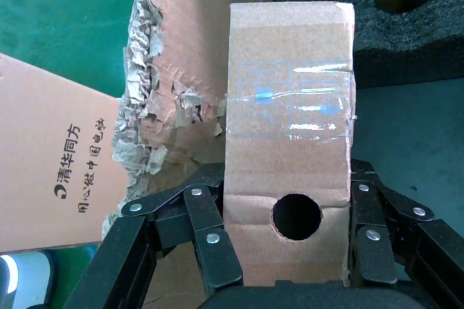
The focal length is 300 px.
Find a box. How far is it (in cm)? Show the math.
Location: (54, 184)
Endpoints: (54, 75), (54, 246)
Span in the image = 246 - 75 = 171 px
Physical span ≈ 43.8 cm
Depth = focal length · physical span / span in the image = 300 · 43.8 / 171 = 76.8 cm
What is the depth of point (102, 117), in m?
0.89
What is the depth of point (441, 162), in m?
0.29
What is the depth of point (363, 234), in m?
0.10
